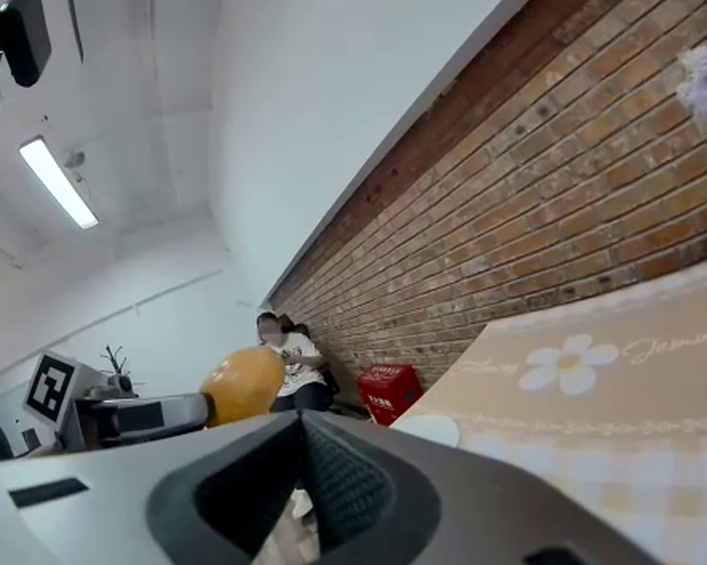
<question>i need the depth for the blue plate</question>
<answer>I don't see a blue plate.</answer>
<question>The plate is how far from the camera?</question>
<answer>40cm.</answer>
